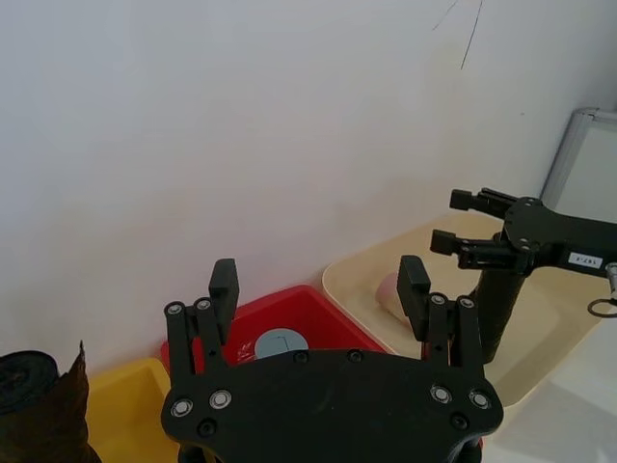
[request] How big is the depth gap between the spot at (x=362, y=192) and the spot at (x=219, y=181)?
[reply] 0.135 m.
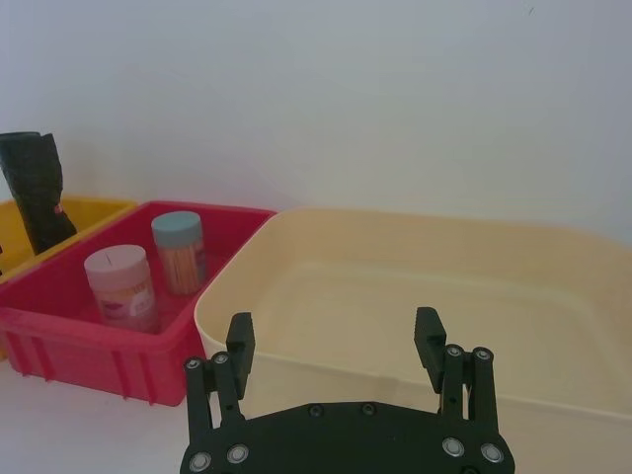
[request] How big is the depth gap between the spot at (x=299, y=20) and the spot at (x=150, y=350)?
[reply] 0.124 m.
